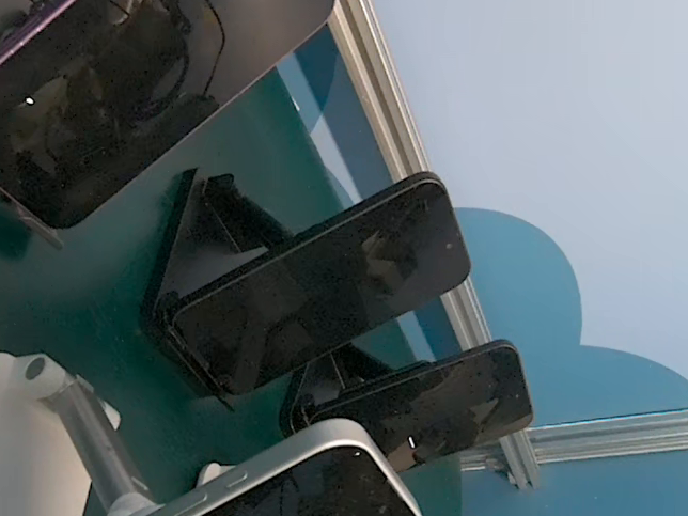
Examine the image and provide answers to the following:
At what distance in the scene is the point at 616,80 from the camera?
1.878 ft

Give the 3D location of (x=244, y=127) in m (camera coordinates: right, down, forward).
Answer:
(-0.068, -0.079, 0.480)

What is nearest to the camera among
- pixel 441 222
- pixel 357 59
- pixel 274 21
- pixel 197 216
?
pixel 274 21

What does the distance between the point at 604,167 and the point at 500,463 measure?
1.408 feet

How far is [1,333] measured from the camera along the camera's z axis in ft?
0.86

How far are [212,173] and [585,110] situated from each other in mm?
327

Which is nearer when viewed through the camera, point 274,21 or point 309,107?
point 274,21

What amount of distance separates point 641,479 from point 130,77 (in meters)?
0.82

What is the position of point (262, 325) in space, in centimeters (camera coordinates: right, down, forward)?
(-4.1, 3.2, 35.2)

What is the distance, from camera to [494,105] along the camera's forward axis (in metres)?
0.60

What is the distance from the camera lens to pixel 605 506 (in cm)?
86.7

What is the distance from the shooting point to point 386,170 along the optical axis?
0.62 metres

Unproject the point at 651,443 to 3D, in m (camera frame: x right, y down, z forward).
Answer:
(0.375, 0.216, 0.886)

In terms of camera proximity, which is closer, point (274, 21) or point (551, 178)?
point (274, 21)

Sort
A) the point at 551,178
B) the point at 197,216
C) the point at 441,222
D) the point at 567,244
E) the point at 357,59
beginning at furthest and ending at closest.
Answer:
the point at 567,244, the point at 551,178, the point at 357,59, the point at 197,216, the point at 441,222

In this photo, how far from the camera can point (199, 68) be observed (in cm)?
26.2

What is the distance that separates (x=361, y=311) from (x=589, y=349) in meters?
0.53

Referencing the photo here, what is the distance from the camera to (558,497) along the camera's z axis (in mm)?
892

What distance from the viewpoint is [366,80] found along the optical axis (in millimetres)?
529

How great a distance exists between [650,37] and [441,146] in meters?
0.18

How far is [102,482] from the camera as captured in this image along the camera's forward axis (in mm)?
225

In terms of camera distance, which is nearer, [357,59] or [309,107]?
[357,59]

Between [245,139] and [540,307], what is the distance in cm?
41.6
